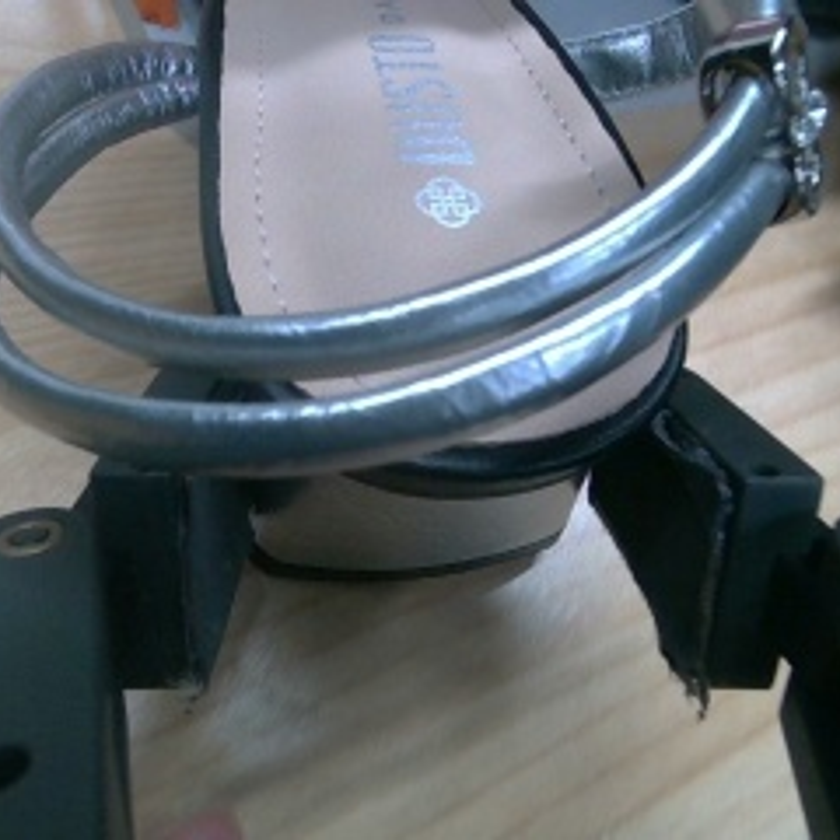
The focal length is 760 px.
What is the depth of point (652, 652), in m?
0.122
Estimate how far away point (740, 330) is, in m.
0.161
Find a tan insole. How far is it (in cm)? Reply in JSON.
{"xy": [421, 159], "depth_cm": 9.5}
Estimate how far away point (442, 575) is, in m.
0.118
